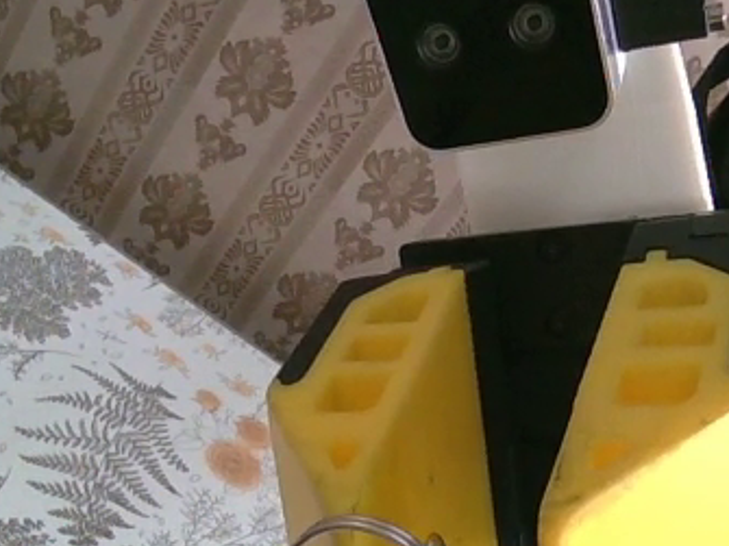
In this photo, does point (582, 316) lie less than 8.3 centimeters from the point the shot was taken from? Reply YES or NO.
NO
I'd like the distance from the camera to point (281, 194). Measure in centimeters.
72.2 centimeters
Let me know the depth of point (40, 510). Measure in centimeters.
45.6 centimeters
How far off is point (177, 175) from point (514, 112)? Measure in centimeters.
60.2 centimeters
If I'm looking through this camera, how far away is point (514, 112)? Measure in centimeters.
16.5 centimeters
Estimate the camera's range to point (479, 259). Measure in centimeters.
17.1 centimeters
